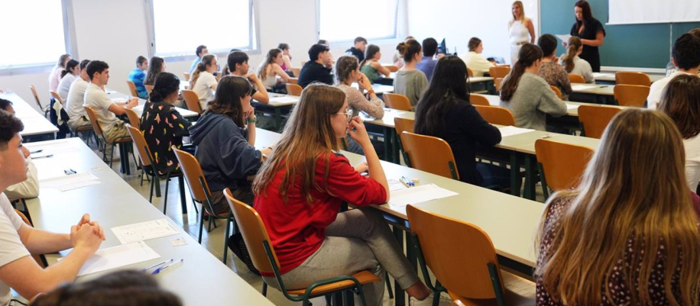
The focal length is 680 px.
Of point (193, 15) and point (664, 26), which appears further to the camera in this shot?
point (193, 15)

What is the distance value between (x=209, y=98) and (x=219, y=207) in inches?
144

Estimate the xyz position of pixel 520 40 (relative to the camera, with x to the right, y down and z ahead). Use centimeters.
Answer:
(246, -162, 986)

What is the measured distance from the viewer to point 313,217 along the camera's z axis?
8.79 feet

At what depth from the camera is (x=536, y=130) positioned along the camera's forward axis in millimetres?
4489

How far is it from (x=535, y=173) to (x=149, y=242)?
2.43 metres

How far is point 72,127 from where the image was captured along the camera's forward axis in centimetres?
725

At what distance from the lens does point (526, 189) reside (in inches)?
160

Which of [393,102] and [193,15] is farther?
[193,15]

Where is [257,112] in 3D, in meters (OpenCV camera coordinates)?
(-1.03, -0.45, 7.56)

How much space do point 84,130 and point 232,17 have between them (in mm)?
5648

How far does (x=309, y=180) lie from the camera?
2.63m

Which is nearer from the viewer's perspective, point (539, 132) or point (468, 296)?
point (468, 296)

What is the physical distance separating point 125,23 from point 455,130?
9.00m

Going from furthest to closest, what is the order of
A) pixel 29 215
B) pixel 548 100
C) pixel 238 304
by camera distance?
pixel 548 100
pixel 29 215
pixel 238 304

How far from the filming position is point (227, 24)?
1241cm

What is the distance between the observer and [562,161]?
11.5 ft

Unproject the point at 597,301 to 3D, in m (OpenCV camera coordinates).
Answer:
(0.57, 0.34, 1.57)

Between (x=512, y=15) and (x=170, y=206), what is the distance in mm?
7459

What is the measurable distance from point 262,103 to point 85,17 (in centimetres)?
565

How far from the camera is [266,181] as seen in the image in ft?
8.78

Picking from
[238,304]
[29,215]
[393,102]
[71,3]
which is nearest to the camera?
[238,304]

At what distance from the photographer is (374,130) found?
5.81m
